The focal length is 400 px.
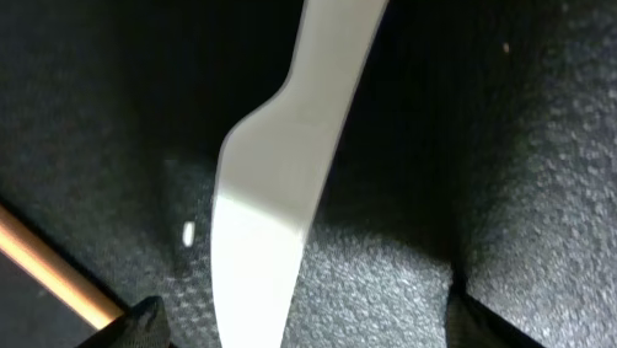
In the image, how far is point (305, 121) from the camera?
0.081 metres

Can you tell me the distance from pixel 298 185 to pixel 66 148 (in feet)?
0.188

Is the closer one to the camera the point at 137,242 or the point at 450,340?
the point at 450,340

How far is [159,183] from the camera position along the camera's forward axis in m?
0.095

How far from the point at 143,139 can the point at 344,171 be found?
0.046 metres

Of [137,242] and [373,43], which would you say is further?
[137,242]

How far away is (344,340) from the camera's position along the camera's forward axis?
0.104 m

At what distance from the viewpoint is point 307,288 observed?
0.099 m

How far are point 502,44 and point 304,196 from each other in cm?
4.8

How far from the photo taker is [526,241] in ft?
0.271

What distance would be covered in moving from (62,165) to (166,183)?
0.092 ft

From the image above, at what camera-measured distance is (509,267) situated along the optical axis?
0.086m

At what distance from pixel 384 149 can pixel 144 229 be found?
0.064 m

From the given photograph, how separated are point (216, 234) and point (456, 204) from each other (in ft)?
0.183

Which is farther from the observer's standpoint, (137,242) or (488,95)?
(137,242)

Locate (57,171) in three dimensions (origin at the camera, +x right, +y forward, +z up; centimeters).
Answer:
(-6.3, 9.9, 0.1)

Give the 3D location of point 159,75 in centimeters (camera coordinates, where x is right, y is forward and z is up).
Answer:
(-3.1, 8.3, 2.0)

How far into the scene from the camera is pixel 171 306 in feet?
0.365

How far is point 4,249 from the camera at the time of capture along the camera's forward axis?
0.357ft

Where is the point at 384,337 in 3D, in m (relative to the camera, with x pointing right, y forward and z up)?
(0.019, 0.101, -0.042)

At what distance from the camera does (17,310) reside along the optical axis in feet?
0.413
